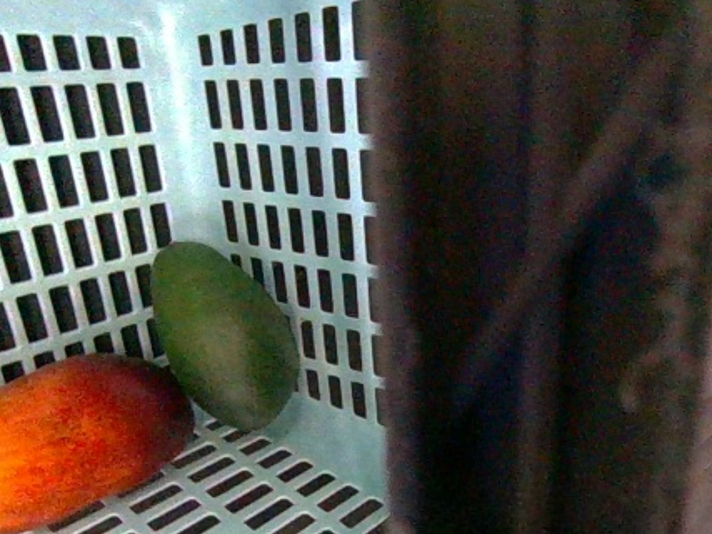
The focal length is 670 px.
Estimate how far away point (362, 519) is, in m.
0.291
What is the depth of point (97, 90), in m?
0.281
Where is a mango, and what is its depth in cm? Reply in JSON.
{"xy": [39, 443], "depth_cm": 25.5}
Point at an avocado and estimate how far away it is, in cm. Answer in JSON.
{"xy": [220, 334], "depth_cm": 29.5}
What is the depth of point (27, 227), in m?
0.273
